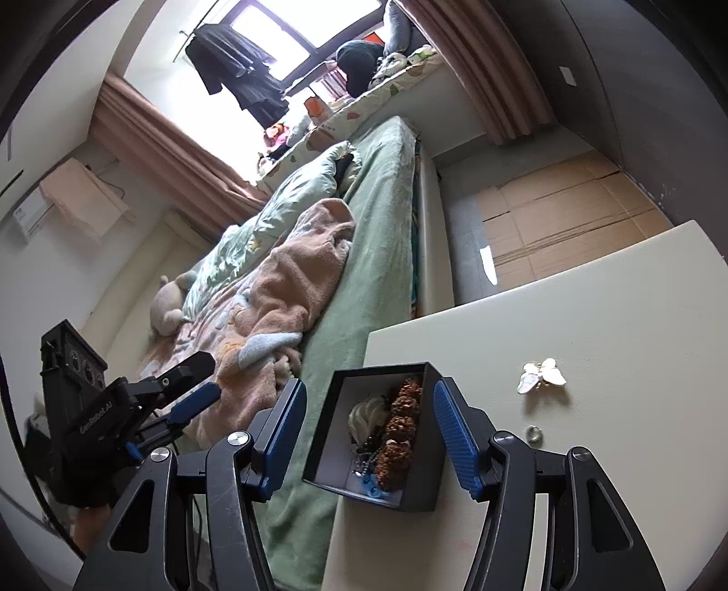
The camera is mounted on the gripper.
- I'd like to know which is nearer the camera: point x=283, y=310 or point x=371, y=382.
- Point x=371, y=382
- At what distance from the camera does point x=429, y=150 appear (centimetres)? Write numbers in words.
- One hundred forty-two centimetres
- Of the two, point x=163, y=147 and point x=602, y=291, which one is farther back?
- Point x=163, y=147
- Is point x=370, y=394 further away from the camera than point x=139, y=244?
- No
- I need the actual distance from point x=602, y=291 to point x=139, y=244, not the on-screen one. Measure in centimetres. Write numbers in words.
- Two hundred sixty-two centimetres
